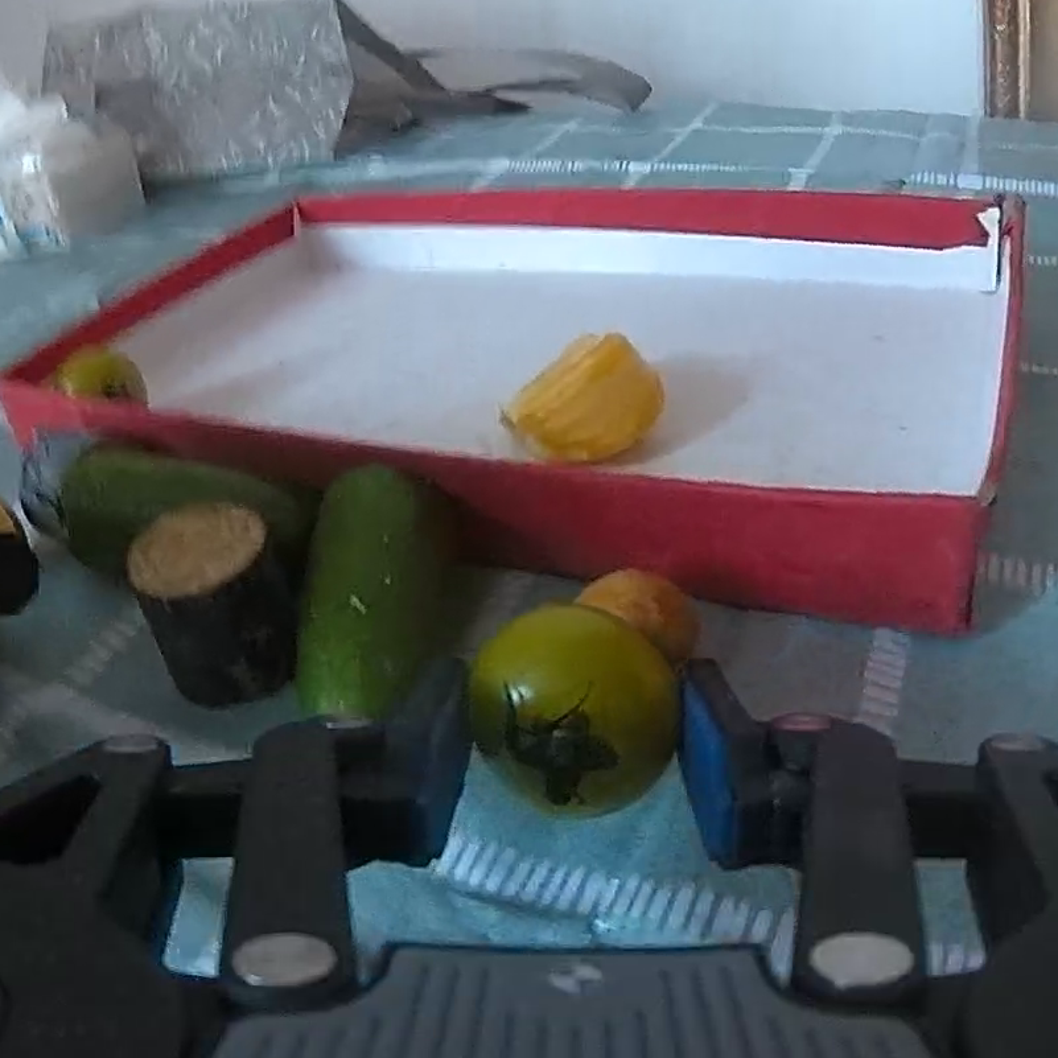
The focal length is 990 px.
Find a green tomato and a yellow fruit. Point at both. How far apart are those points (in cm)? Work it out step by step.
Green tomato: at (576, 707), depth ≈ 12.2 cm
Yellow fruit: at (599, 396), depth ≈ 26.1 cm
Gap across the image ≈ 4.6 cm
Depth gap = 26.1 − 12.2 = 13.9 cm
Straight-line distance = √(gap across the image² + depth gap²) = √(4.6² + 13.9²) = 14.6 cm
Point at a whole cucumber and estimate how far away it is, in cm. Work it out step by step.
Location: (386, 527)
Opposite edges: (304, 586), (447, 599)
Size in pixels = √((447 − 304)² + (599 − 586)²) = 144 px
True size ≈ 3.0 cm
Depth = focal length × true size / size in pixels = 990 × 3.0 / 144 = 20.6 cm
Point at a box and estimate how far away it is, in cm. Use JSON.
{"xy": [834, 342], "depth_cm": 31.3}
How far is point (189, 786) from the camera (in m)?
0.09
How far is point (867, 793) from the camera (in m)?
0.08
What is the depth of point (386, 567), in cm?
19.5
